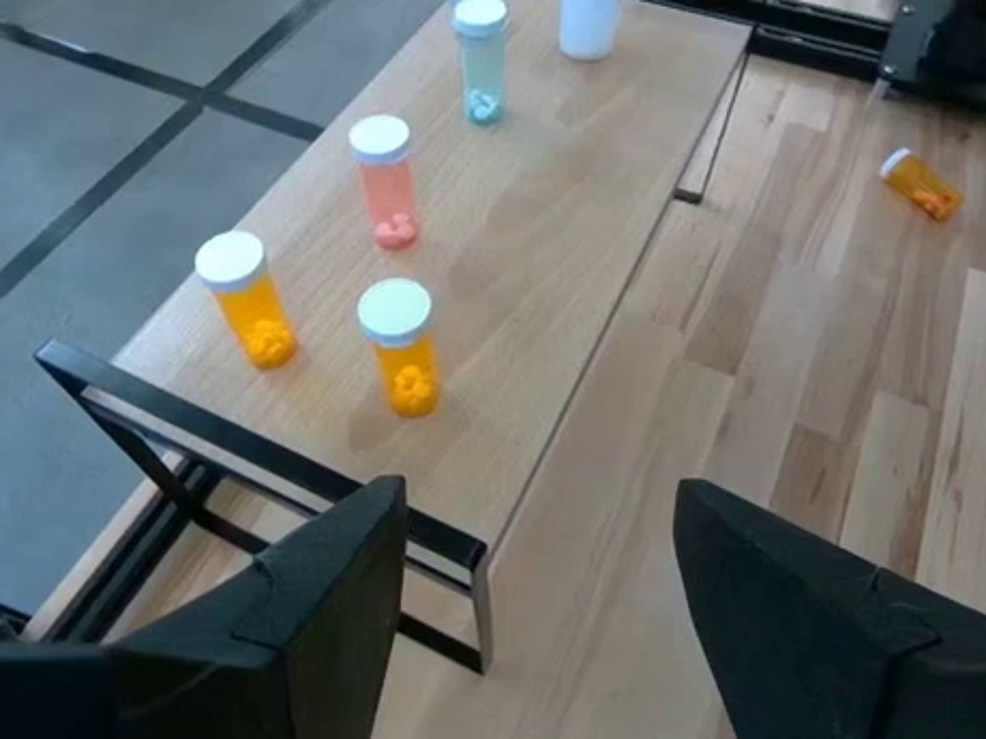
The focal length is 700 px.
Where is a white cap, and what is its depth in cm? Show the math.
Pixel: (393, 307)
Edges: (359, 313), (429, 313)
Apparent size = 429 - 359 = 70 px
Real size ~ 2.6 cm
Depth = focal length * real size / apparent size = 700 * 2.6 / 70 = 26.0 cm
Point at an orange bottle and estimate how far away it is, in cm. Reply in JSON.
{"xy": [232, 258], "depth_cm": 26.7}
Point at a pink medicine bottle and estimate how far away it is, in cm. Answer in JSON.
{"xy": [380, 136], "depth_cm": 30.2}
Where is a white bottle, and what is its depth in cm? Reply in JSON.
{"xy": [594, 39], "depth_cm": 41.9}
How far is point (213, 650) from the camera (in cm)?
5.7
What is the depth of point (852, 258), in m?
0.530
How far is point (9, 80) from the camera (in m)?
2.073
